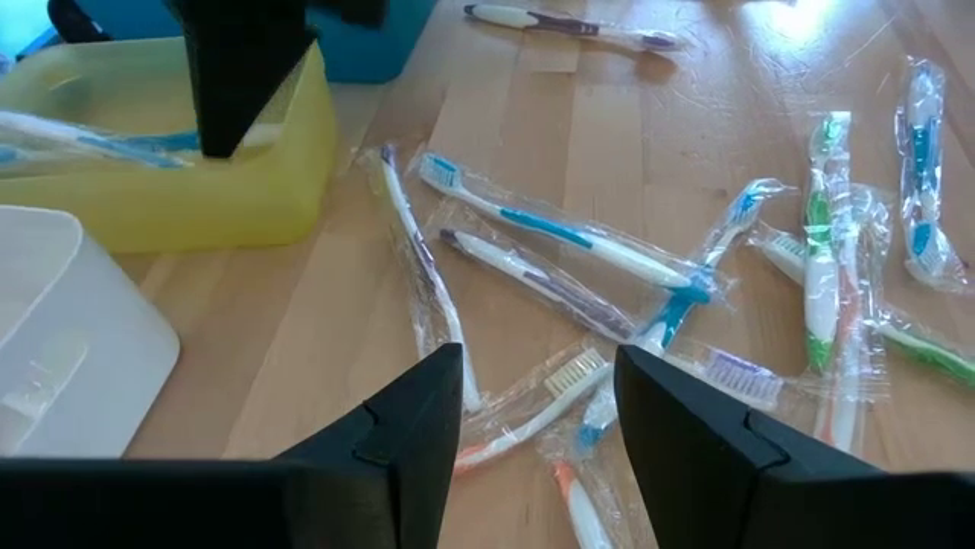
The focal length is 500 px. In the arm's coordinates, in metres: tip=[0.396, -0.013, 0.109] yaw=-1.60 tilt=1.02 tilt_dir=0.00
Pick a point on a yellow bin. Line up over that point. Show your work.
Yellow bin: at (110, 84)
Spot straight below the gripper: (531, 499)
Gap right in the picture ~ -0.285 m
Gap up in the picture ~ 0.269 m
Picture right, in the arm's axes = (cos(yaw), sin(yaw)) = (cos(-1.60), sin(-1.60)) = (-0.029, -1.000)
Picture up, in the arm's axes = (-sin(yaw), cos(yaw)) = (1.000, -0.029)
Move = gap right * picture right + gap up * picture up = -0.285 * (-0.029, -1.000) + 0.269 * (1.000, -0.029) = (0.277, 0.277) m
Goal = tip + move = (0.396, -0.013) + (0.277, 0.277) = (0.673, 0.264) m
Distance to move = sqrt(0.277**2 + 0.277**2) = 0.392 m
Already lined up (within 0.02 m)? 0.392 >= 0.02, so no
